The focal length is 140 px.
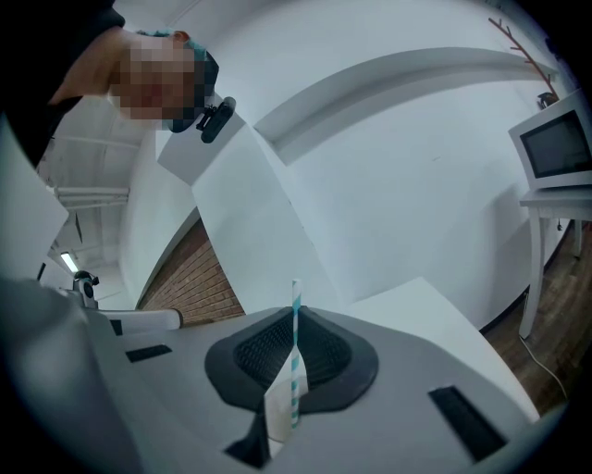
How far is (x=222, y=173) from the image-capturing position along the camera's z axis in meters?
0.472

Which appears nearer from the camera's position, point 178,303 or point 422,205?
point 422,205

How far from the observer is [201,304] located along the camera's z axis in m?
0.934

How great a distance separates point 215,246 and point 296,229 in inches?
14.49

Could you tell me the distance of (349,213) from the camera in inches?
20.16

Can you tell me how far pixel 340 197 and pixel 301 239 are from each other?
0.252m

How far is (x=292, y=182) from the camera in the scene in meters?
0.498

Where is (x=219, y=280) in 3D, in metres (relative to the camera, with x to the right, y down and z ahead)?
(-0.493, 0.284, 0.809)

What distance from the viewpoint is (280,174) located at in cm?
42.0

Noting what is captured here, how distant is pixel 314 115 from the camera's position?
0.501 metres

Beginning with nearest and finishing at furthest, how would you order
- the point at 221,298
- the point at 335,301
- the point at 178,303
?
the point at 335,301 < the point at 221,298 < the point at 178,303

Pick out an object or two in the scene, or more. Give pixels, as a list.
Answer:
- straw (294, 356)
- microwave (555, 143)

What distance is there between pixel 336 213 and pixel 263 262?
32.6 cm

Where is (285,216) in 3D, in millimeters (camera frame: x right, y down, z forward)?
(-34, -57, 404)

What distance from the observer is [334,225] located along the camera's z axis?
535 millimetres

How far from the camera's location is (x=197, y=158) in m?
0.468

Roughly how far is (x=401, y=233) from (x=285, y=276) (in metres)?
0.451

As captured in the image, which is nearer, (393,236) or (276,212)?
(276,212)
